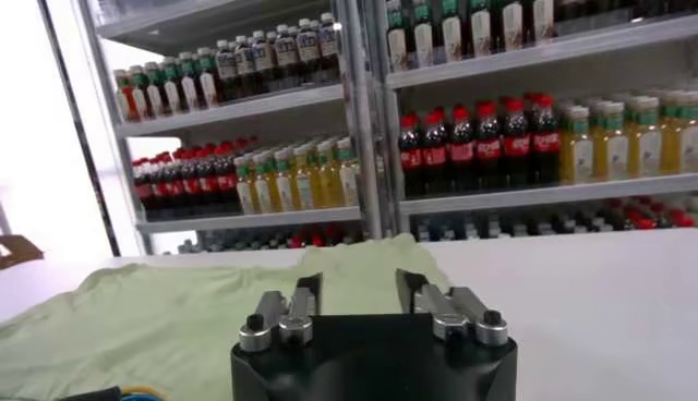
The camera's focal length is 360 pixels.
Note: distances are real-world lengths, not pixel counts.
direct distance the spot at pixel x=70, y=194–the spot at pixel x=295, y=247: 6.5 ft.
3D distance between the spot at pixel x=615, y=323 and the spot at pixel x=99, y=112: 8.3 ft.
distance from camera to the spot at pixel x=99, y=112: 6.8 ft.
